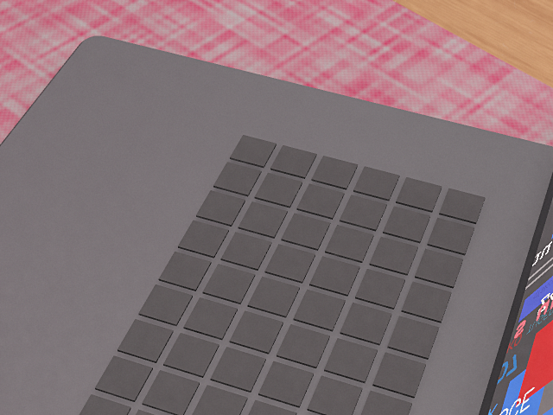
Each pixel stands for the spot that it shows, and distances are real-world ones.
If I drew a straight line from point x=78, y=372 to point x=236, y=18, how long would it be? Roughly 24.2 centimeters
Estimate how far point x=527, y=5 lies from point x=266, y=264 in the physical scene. Roughly 155.8 centimeters
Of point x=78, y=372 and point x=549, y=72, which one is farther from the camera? Point x=549, y=72
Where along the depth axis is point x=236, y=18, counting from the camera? Roughly 62.9 centimeters
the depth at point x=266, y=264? Roughly 49.3 centimeters
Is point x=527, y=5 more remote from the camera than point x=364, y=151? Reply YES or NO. YES
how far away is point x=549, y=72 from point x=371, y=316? Roughly 143.6 centimeters
